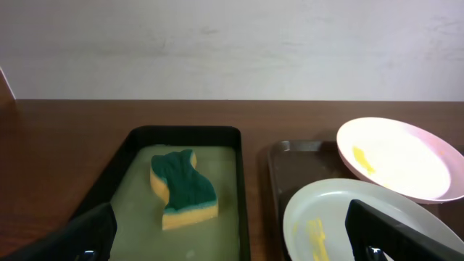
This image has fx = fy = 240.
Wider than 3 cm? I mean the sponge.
Yes.
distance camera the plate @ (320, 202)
32 cm.
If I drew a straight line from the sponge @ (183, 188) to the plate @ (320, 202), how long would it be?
19 cm.
